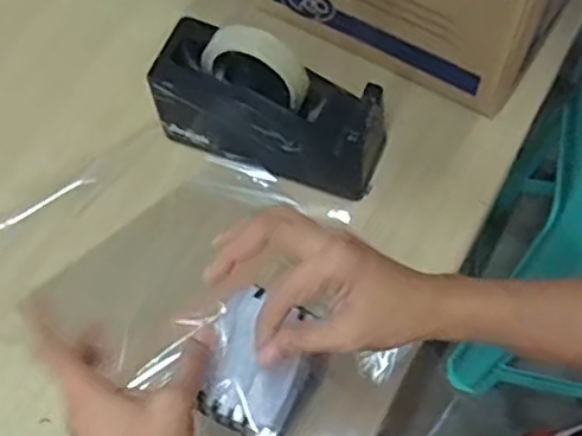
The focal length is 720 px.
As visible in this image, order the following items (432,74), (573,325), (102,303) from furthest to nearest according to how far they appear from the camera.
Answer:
(432,74)
(102,303)
(573,325)

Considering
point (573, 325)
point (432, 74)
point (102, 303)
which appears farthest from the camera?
point (432, 74)

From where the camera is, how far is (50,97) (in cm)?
81.0

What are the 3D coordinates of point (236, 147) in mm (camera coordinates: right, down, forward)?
(-49, -63, 681)

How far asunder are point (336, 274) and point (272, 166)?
0.951 ft

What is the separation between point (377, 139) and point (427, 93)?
0.123 metres

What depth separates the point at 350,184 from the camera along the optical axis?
2.164 feet

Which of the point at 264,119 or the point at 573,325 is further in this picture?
the point at 264,119

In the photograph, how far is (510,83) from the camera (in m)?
0.683

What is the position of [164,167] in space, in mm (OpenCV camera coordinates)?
(-127, -49, 743)

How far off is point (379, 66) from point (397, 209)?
0.154m

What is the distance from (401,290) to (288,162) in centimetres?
28.0

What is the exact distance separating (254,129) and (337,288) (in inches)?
10.88

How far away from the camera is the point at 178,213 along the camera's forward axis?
65.2 centimetres

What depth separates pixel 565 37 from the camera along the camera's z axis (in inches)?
26.82

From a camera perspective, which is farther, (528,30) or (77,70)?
(77,70)

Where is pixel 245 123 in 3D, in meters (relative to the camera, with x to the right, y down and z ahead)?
(-0.038, -0.080, 0.646)

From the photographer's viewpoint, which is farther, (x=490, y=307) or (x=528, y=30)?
(x=528, y=30)

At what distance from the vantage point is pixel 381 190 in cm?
79.4

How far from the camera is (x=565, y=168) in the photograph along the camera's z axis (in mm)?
1023

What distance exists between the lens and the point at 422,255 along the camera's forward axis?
0.822m

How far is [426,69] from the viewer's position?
0.723m

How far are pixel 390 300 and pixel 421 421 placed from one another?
1121 mm
